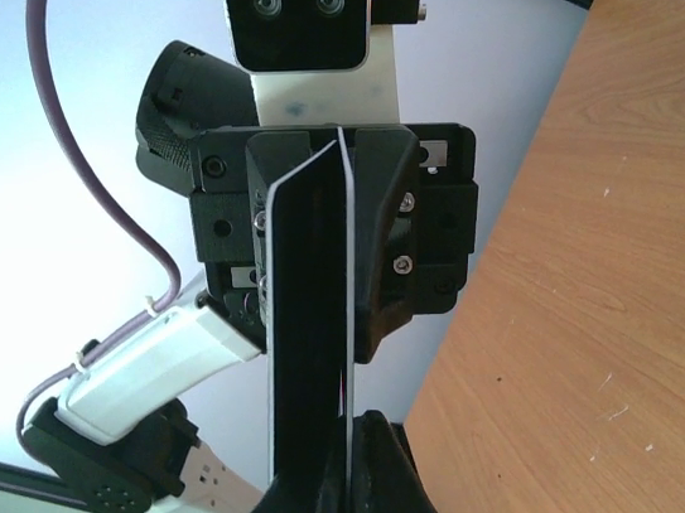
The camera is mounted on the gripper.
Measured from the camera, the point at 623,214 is 432mm away.
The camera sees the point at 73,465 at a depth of 374mm.
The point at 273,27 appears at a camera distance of 145mm.
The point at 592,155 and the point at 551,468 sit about 315mm from each other.
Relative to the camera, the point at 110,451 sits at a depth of 379mm.
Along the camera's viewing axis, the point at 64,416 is 358mm out.
